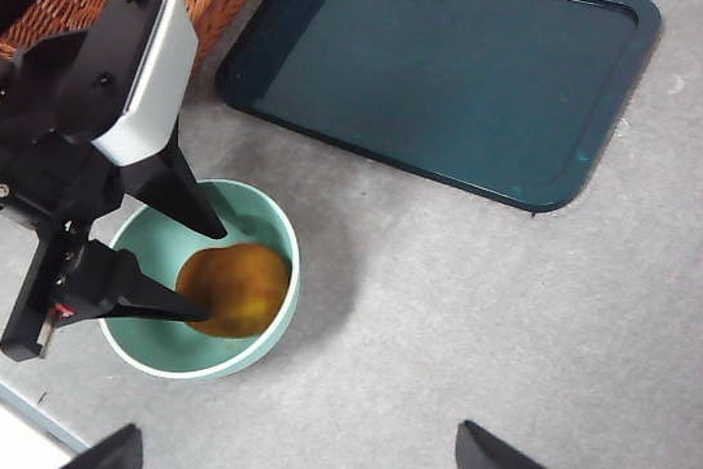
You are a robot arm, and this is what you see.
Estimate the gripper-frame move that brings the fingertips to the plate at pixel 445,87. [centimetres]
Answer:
It's 9.6 centimetres to the right, 6.3 centimetres up and 30.8 centimetres forward in the gripper's frame.
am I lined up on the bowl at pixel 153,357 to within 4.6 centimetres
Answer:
no
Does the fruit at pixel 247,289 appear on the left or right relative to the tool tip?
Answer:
Left, I think.
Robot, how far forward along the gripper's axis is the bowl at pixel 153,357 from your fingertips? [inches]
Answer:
7.4 inches or so.
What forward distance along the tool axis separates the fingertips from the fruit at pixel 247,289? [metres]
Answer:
Approx. 0.205 metres.
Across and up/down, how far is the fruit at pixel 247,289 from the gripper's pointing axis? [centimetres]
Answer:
The alignment correction needed for the fruit at pixel 247,289 in the end effector's frame is 2.9 centimetres to the left and 4.1 centimetres down.
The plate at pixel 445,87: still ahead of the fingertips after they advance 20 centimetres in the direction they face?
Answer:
yes
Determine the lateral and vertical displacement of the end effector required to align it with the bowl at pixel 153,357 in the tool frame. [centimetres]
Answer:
To center the bowl at pixel 153,357 on the tool axis, the gripper moves 8.1 centimetres to the left and 7.5 centimetres down.
